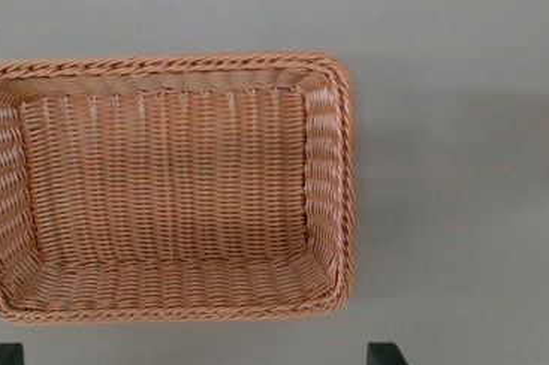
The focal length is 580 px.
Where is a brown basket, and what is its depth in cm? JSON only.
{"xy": [156, 189], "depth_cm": 56.2}
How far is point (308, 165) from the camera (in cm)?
55.2
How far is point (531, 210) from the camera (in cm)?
57.1
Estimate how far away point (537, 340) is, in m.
0.597
